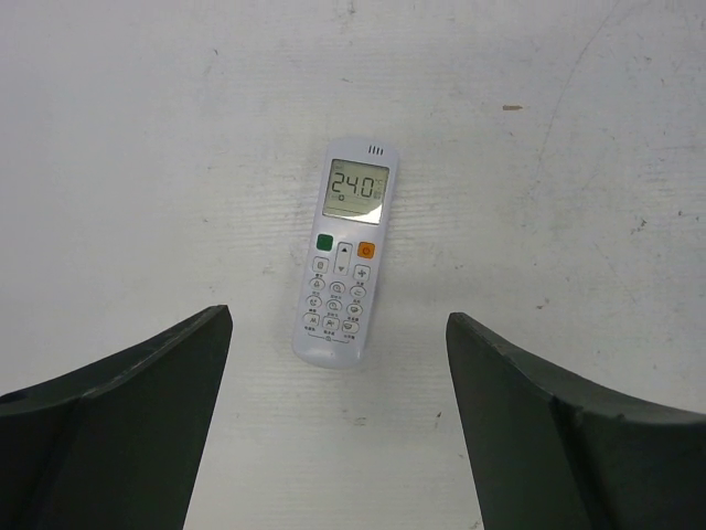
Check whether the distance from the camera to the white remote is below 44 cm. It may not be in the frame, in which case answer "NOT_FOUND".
yes

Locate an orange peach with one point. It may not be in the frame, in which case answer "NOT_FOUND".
NOT_FOUND

